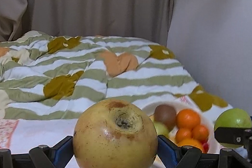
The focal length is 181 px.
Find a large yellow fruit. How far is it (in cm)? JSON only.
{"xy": [115, 142], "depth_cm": 11.2}
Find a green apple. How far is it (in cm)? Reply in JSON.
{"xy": [234, 122], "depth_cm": 17.3}
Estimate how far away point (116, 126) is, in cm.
11.8
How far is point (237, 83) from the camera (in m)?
0.778
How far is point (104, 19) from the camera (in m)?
1.324
